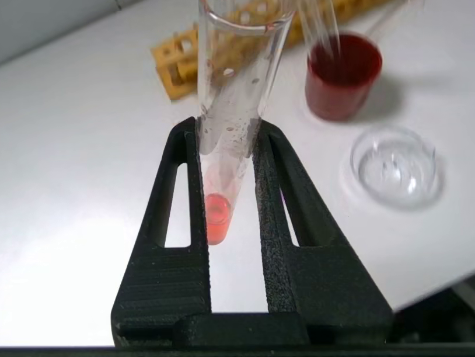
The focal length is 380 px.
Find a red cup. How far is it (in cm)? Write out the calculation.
Pixel: (335, 103)
Endpoints: (317, 115), (359, 35)
Apparent size = sqrt((359 - 317)**2 + (115 - 35)**2) = 90 px
Actual size ~ 10.6 cm
Distance = focal length * actual size / apparent size = 380 * 10.6 / 90 = 44.8 cm
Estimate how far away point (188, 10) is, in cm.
63.2
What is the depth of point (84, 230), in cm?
50.0
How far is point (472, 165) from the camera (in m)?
0.441
